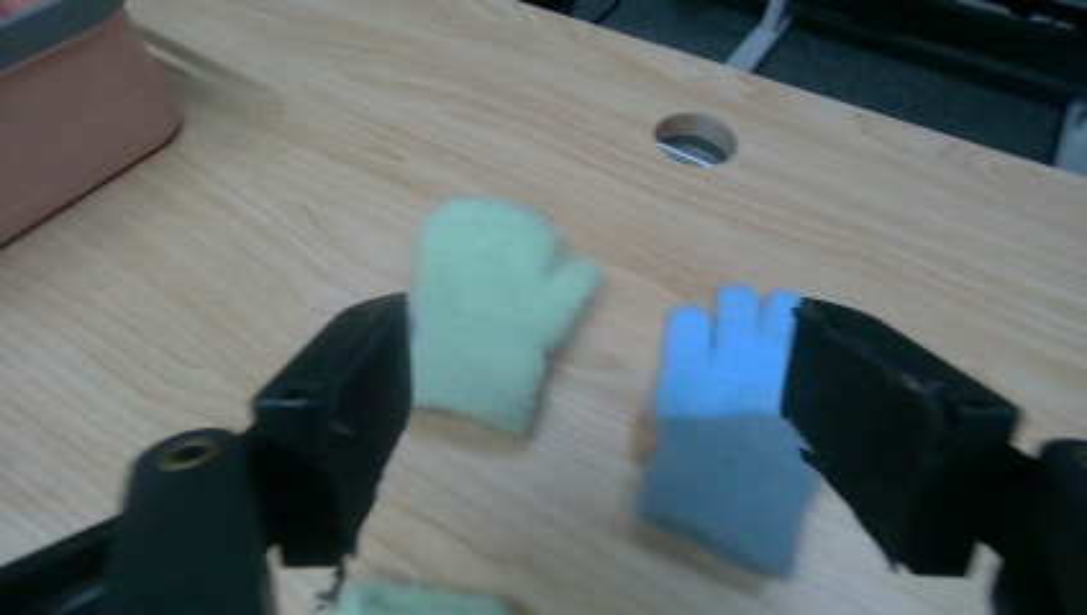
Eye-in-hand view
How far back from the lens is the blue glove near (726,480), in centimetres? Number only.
20.2
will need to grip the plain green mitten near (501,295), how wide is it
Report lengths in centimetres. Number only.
7.0
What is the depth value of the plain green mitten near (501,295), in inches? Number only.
9.6
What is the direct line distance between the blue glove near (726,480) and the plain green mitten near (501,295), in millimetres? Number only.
116
